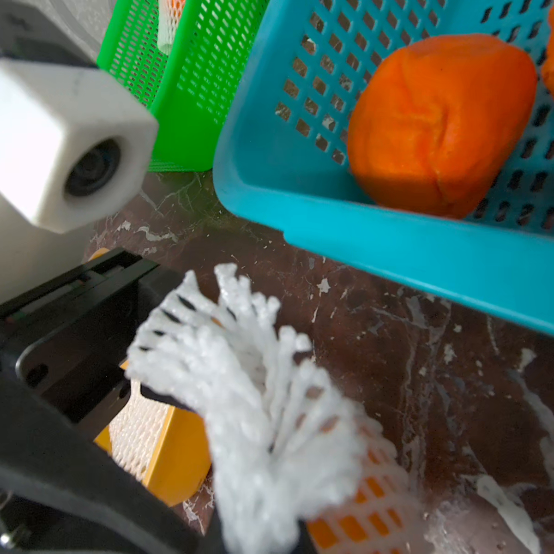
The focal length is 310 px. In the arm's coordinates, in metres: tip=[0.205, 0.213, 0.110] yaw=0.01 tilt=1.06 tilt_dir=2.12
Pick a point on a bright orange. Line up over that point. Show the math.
Bright orange: pixel (443, 108)
Where the gripper would land: (384, 440)
Gap right in the image ≈ 0.066 m
Gap up in the image ≈ 0.110 m
Image right, in the arm's axes = (cos(yaw), sin(yaw)) = (cos(0.01), sin(0.01)) = (1.000, 0.010)
Image up, in the arm's axes = (-sin(yaw), cos(yaw)) = (-0.010, 1.000)
Move = gap right × image right + gap up × image up = 0.066 × (1.000, 0.010) + 0.110 × (-0.010, 1.000) = (0.065, 0.111) m
Target = tip + move = (0.205, 0.213) + (0.065, 0.111) = (0.270, 0.324) m
Distance to move = √(0.065² + 0.111²) = 0.129 m
Lined up before the move (within 0.02 m)? 0.129 ≥ 0.02, so no
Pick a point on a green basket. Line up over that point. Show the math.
Green basket: pixel (184, 85)
Where the gripper would land: (384, 440)
Gap right in the image ≈ -0.098 m
Gap up in the image ≈ 0.251 m
Image right, in the arm's axes = (cos(yaw), sin(yaw)) = (cos(0.01), sin(0.01)) = (1.000, 0.010)
Image up, in the arm's axes = (-sin(yaw), cos(yaw)) = (-0.010, 1.000)
Move = gap right × image right + gap up × image up = -0.098 × (1.000, 0.010) + 0.251 × (-0.010, 1.000) = (-0.101, 0.250) m
Target = tip + move = (0.205, 0.213) + (-0.101, 0.250) = (0.104, 0.463) m
Distance to move = √((-0.101)² + 0.250²) = 0.270 m
Lined up before the move (within 0.02 m)? 0.270 ≥ 0.02, so no
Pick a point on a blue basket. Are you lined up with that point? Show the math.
Blue basket: pixel (508, 262)
Where the gripper would land: (384, 440)
Gap right in the image ≈ 0.071 m
Gap up in the image ≈ 0.037 m
Image right, in the arm's axes = (cos(yaw), sin(yaw)) = (cos(0.01), sin(0.01)) = (1.000, 0.010)
Image up, in the arm's axes = (-sin(yaw), cos(yaw)) = (-0.010, 1.000)
Move = gap right × image right + gap up × image up = 0.071 × (1.000, 0.010) + 0.037 × (-0.010, 1.000) = (0.071, 0.038) m
Target = tip + move = (0.205, 0.213) + (0.071, 0.038) = (0.276, 0.251) m
Distance to move = √(0.071² + 0.038²) = 0.081 m
Lined up (within 0.02 m)? 0.081 ≥ 0.02, so no
